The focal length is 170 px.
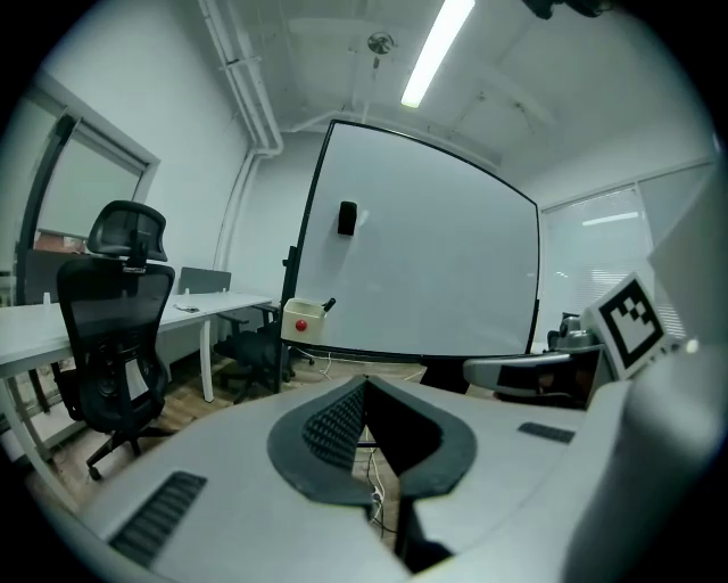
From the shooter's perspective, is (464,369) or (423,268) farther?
(423,268)

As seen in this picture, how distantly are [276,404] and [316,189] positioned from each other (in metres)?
0.632

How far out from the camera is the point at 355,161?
1.792ft

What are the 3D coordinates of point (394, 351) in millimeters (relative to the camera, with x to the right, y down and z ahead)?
(109, 215, 593)

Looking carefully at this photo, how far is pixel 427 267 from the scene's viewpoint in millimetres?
598

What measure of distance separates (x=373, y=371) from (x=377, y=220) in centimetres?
210.5

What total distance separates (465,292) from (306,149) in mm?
2817

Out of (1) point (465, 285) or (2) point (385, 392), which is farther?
(1) point (465, 285)

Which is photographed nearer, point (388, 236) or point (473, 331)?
point (388, 236)

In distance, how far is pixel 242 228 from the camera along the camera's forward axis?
6.557 feet

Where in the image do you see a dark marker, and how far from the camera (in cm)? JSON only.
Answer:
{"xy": [329, 304], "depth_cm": 43.7}

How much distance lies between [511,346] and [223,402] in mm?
1999

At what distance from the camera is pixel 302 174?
6.751 ft

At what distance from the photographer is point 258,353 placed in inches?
44.32

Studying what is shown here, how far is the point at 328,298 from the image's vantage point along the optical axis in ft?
1.811

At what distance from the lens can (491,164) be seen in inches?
84.49

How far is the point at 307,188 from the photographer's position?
2076 mm

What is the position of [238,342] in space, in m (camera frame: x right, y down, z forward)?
(-1.001, 0.405, 1.164)
